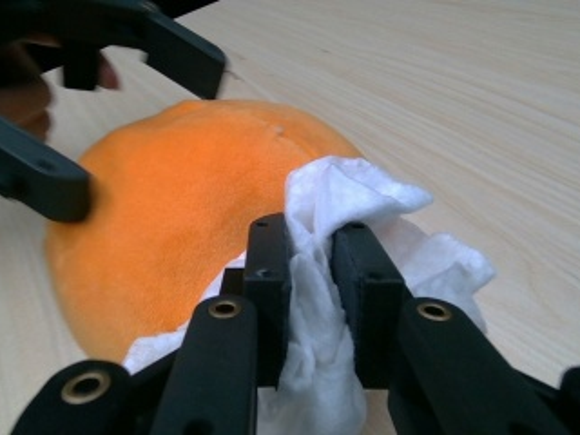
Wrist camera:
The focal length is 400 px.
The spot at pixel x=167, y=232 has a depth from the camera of 10.5 cm.
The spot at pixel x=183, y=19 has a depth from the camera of 47.5 cm.
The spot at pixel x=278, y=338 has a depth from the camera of 7.5 cm.
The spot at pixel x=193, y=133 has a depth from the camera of 12.8 cm.
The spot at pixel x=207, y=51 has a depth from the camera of 17.2 cm.
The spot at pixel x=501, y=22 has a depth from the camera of 35.6 cm.
